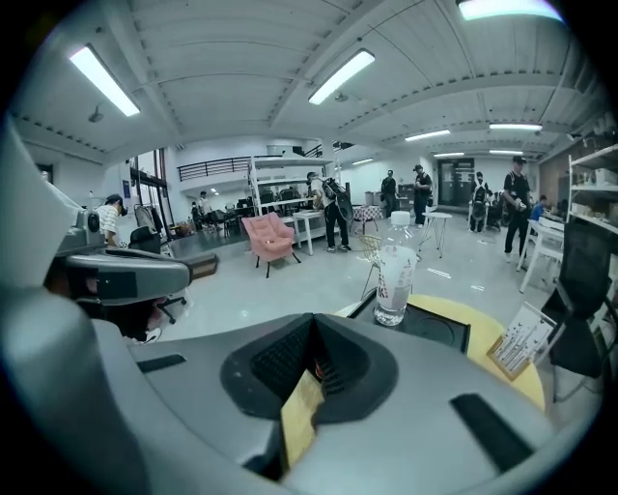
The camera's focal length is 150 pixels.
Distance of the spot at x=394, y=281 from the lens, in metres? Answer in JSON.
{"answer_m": 0.23}
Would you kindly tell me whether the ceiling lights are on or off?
The ceiling lights are on.
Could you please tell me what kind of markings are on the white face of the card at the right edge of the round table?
The white face of the card has dark printed markings on it.
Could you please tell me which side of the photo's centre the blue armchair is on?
The armchair is actually pink rather than blue, and it is to the left of the centre.
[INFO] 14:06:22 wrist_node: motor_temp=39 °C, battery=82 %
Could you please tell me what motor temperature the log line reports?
The log line reports a motor temperature of 39 °C.
